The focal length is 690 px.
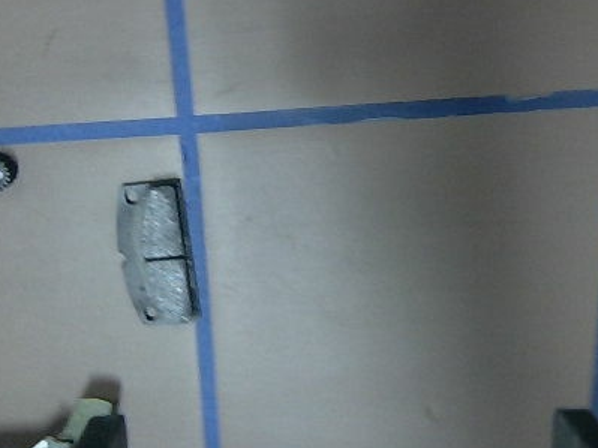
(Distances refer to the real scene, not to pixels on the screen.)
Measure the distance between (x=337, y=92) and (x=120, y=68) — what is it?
119 millimetres

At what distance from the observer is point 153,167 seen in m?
0.389

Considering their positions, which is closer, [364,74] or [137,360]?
[364,74]

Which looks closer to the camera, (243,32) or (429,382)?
(243,32)

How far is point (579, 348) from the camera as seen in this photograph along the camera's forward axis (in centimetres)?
42.9

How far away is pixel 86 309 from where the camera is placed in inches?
16.52

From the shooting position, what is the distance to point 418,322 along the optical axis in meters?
0.423

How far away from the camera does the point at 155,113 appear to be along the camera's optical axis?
37.9 centimetres

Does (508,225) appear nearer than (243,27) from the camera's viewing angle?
No

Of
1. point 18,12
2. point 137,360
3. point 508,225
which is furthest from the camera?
point 137,360

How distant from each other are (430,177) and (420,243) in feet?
0.131

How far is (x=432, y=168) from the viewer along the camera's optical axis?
1.282ft

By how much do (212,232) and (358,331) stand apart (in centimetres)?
10.7

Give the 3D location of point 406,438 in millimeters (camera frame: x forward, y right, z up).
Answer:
(451, 68, -135)

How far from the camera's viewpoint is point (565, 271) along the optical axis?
41.2 centimetres

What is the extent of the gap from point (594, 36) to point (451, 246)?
5.40 inches

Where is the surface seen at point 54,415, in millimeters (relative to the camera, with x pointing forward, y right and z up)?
(445, -155, -121)

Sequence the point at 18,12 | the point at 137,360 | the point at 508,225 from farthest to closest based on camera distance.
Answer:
the point at 137,360
the point at 508,225
the point at 18,12

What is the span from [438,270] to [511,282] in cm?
4.4

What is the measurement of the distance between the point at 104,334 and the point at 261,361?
0.097m

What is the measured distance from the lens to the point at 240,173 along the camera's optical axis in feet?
1.284

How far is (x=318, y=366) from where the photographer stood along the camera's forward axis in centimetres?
43.3

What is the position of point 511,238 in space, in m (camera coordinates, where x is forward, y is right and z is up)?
(0.405, 0.122, -0.008)
